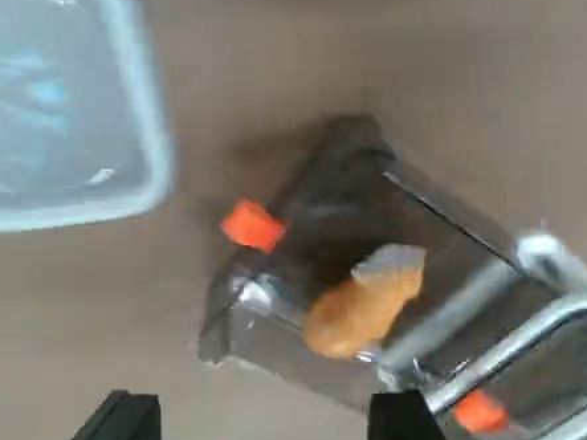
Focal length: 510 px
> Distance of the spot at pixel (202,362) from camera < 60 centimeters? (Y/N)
Y
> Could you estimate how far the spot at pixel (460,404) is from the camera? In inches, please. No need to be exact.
~9 inches
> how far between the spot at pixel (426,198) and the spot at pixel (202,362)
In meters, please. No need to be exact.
~0.16 meters
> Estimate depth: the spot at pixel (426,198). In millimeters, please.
~250 millimeters
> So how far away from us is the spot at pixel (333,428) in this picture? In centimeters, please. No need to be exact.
~35 centimeters
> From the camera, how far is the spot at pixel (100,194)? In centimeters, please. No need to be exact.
~24 centimeters
